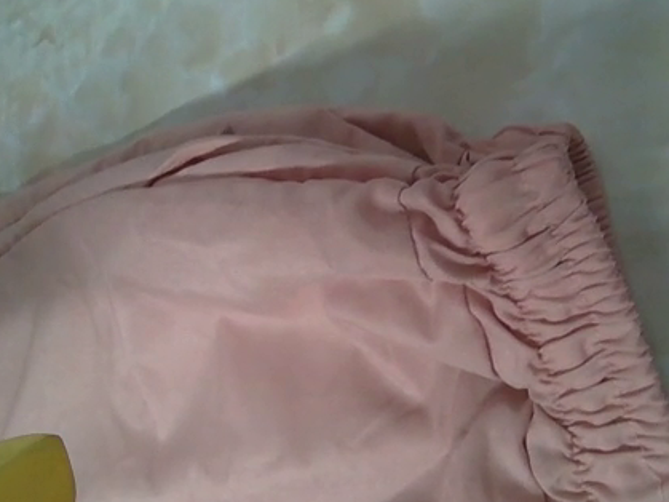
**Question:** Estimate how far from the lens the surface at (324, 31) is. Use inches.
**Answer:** ~11.2 inches

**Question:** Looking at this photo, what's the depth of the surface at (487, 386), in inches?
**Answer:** ~7.3 inches

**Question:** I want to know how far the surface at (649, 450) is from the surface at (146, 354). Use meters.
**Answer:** ~0.220 meters

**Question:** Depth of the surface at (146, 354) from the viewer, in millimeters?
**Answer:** ~298 millimeters

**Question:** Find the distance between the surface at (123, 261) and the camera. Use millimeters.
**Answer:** ~281 millimeters

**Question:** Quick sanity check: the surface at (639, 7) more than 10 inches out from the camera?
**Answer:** Nope

